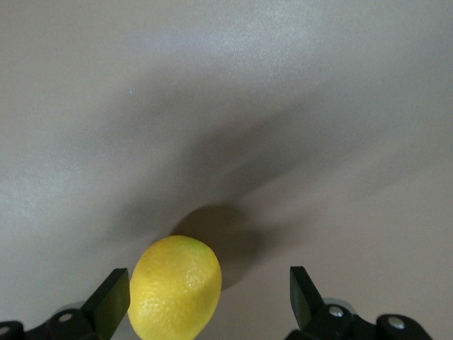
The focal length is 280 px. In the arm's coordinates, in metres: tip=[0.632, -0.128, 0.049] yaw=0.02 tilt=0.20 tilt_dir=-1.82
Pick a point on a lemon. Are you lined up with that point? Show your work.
Lemon: at (177, 275)
Going straight down, the gripper lands at: (217, 223)
Gap right in the picture ≈ -0.021 m
Gap up in the picture ≈ -0.006 m
Picture right, in the arm's axes = (cos(yaw), sin(yaw)) = (cos(0.02), sin(0.02)) = (1.000, 0.020)
Picture up, in the arm's axes = (-sin(yaw), cos(yaw)) = (-0.020, 1.000)
Move = gap right × picture right + gap up × picture up = -0.021 × (1.000, 0.020) + (-0.006) × (-0.020, 1.000) = (-0.021, -0.006) m
Target = tip + move = (0.632, -0.128) + (-0.021, -0.006) = (0.611, -0.134) m
Length of the move = √((-0.021)² + (-0.006)²) = 0.022 m
Lined up (within 0.02 m)? 0.022 ≥ 0.02, so no
